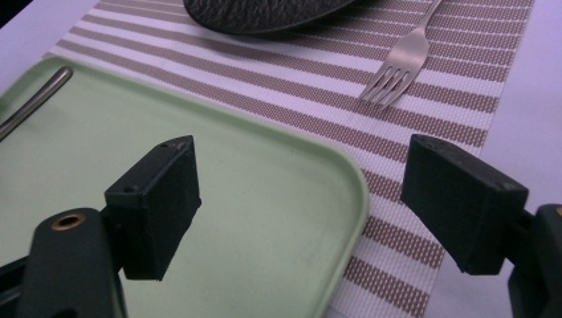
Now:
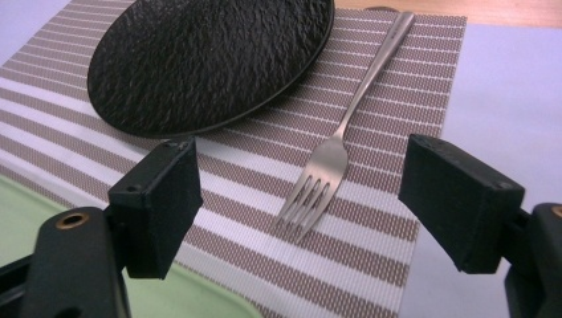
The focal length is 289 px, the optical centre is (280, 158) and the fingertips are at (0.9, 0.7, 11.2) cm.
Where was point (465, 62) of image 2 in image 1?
out of view
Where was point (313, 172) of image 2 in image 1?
[393, 64]
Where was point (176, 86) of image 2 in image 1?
[262, 2]
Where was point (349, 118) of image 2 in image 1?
[427, 22]
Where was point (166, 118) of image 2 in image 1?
[256, 23]
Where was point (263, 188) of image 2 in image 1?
[344, 78]
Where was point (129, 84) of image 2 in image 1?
[218, 1]
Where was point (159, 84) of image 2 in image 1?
[245, 1]
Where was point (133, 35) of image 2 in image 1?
out of view
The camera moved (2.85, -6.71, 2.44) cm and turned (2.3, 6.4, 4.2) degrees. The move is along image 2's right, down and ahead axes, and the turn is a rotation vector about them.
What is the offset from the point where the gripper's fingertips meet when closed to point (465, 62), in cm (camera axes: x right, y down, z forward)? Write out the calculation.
In image 1: out of view, so can't triangulate
Depth ≈ 18.8 cm
Right of the camera ≈ 12.2 cm
Down from the camera ≈ -6.3 cm
From the fingertips = (right, down, depth) - fingertips = (12.2, -6.3, 18.8) - (0.9, 0.7, 11.2) = (11.3, -7.0, 7.6) cm
Would the fingertips close on that exact spot? no
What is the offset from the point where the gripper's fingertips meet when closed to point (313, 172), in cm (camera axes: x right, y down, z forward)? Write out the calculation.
In image 1: (393, 64)
Lens distortion: small
Corrected for the turn = (393, 64) rotated by (-2.3, -6.4, -4.2) degrees = (350, 73)
Disparity in y = 73 - 172 = -99 px
Pixels from centre = 73 - 158 = -85 px
Depth = (focal length · move down - pixels from centre · move ahead) / disparity = (289 · (-6.71) - (-85) · 2.44) / (-99) = (-1939.19 - (-207.4)) / (-99) = -1731.79 / (-99) = 17.5 cm
Right of the camera = (x - centre x) · depth / focal length = (313 - 280) · 17.5 / 289 = 2.0 cm
Down from the camera = (y - centre y) · depth / focal length = (172 - 158) · 17.5 / 289 = 0.8 cm
From the fingertips = (right, down, depth) - fingertips = (2.0, 0.8, 17.5) - (0.9, 0.7, 11.2) = (1.1, 0.1, 6.3) cm
Would the fingertips close on that exact spot? no
